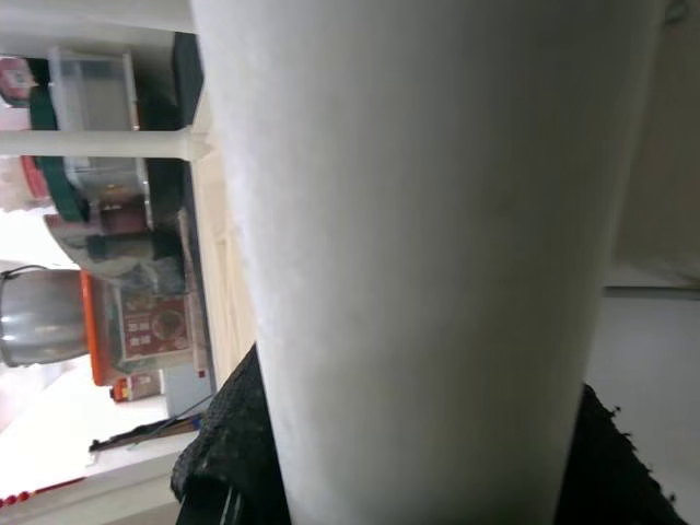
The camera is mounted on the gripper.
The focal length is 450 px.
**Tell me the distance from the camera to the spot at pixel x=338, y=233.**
About 1.9 inches.

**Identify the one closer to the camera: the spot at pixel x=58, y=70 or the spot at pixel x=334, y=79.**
The spot at pixel x=334, y=79.

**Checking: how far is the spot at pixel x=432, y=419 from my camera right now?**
About 2.2 inches.

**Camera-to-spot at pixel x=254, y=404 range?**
About 2.6 inches.

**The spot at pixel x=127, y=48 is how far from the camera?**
About 27.6 inches.

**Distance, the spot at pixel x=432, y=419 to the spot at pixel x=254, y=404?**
About 1.0 inches.

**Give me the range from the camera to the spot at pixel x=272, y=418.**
About 2.4 inches.

